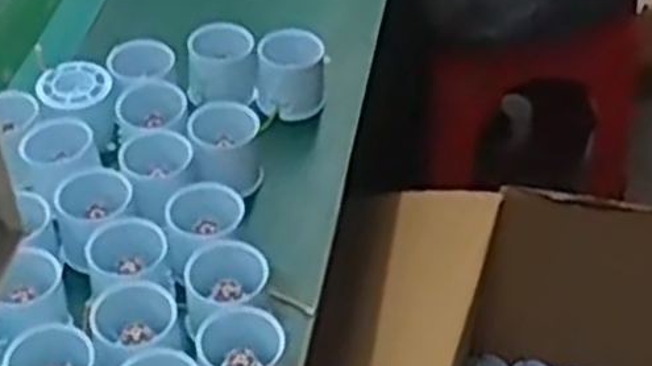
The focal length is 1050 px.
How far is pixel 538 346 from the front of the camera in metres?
1.418

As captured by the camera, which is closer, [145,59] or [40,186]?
[40,186]

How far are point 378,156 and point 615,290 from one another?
22.80 inches

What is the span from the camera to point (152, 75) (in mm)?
830

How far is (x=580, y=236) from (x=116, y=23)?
0.597 meters

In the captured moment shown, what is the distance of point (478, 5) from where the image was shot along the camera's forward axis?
57.78 inches

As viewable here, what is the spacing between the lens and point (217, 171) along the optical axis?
0.757m

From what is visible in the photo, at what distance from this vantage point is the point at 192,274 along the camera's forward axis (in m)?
0.662

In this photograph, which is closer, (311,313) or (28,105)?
(311,313)

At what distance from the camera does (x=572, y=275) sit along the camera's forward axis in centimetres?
131.8

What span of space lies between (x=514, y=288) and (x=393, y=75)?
0.438 meters

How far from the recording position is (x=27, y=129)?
0.767 metres

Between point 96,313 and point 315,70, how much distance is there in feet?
0.978

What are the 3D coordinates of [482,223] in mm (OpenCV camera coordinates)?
(182, 47, 1237)

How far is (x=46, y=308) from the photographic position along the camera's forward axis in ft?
2.155

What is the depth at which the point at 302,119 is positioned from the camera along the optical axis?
0.857 m

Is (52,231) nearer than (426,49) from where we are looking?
Yes

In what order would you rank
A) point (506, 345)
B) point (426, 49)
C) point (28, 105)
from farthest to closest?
point (426, 49)
point (506, 345)
point (28, 105)

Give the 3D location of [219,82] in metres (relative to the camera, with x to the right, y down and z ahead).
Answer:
(-0.086, -0.081, 0.845)

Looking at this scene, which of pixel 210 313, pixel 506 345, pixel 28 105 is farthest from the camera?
pixel 506 345

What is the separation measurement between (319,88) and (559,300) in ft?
2.034

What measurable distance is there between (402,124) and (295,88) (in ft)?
2.958

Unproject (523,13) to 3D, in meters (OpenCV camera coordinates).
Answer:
(0.273, -0.235, 1.481)
